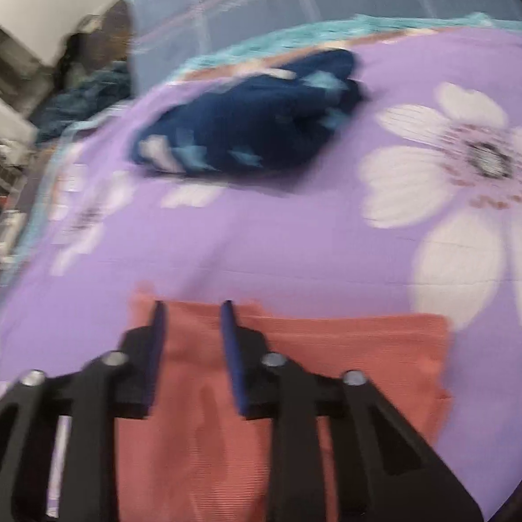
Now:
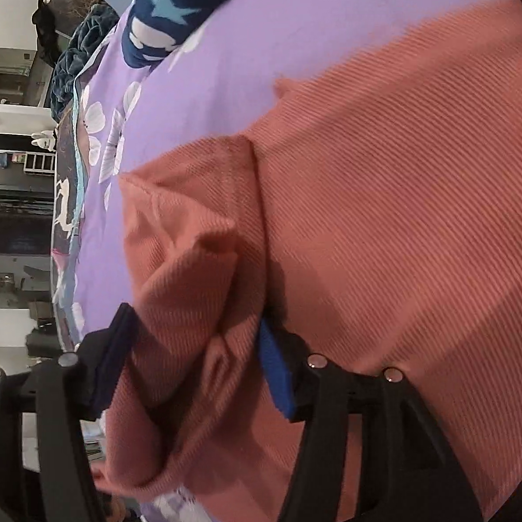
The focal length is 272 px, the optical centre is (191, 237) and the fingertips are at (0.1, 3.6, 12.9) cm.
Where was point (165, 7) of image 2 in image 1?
[192, 152]
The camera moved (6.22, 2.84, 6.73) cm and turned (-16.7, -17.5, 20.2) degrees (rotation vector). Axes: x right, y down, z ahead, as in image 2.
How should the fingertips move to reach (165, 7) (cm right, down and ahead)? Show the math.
Match in image 1: (192, 152)
Lens distortion: too large to triangulate
Depth by eye ~ 18.5 cm
Right of the camera ~ -2.5 cm
Down from the camera ~ -21.6 cm
Offset = (right, down, depth) - fingertips = (-2.5, -21.6, 18.5) - (0.1, 3.6, 12.9) = (-2.6, -25.2, 5.6) cm
If I closed now, would that point be between the fingertips? no
